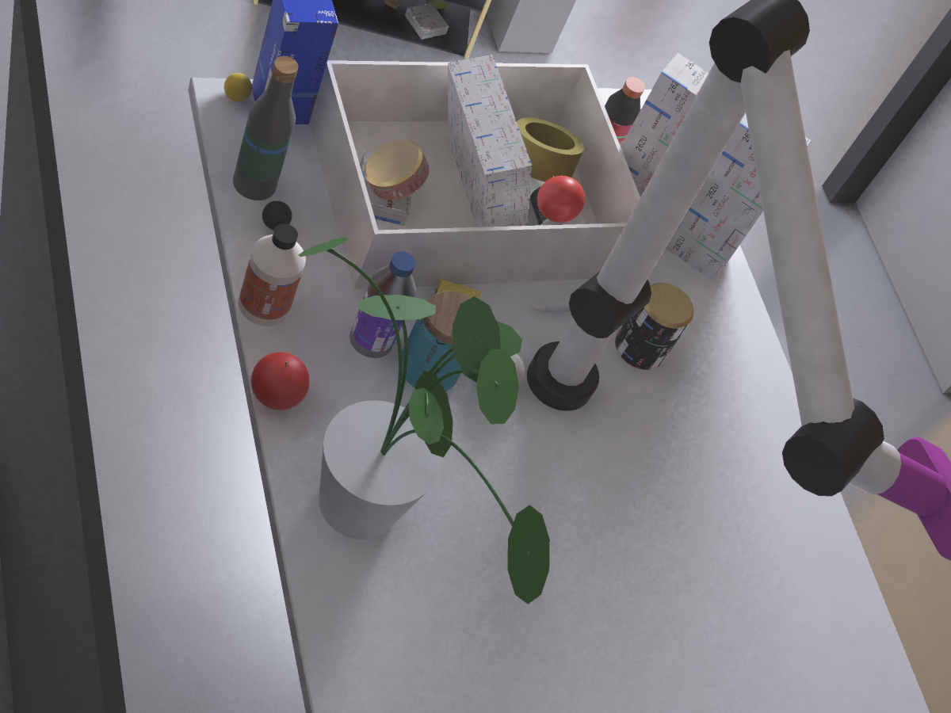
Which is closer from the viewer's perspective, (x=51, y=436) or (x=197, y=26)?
(x=51, y=436)

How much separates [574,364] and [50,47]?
184.4cm

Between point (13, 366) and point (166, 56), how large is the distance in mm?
1354

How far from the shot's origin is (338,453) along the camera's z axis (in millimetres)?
1725

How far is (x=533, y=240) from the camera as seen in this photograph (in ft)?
6.679

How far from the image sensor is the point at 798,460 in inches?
58.91

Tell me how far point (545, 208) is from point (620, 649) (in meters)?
0.607

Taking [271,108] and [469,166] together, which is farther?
[469,166]

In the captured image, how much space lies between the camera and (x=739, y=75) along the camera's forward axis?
152.9 cm

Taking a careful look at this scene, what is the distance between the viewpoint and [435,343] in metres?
1.877

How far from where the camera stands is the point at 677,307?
6.635 ft

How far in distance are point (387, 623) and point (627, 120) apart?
86.0cm

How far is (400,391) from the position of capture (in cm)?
166.2

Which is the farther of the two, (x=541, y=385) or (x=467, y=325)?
(x=541, y=385)

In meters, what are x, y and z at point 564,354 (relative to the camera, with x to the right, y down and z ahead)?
(0.115, -0.003, 1.953)

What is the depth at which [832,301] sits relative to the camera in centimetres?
150.1

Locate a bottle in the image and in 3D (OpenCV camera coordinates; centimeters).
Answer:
(380, 330), at (-12.0, -3.3, 192.0)

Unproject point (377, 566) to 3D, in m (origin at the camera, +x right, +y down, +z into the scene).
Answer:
(-0.116, 0.250, 1.801)
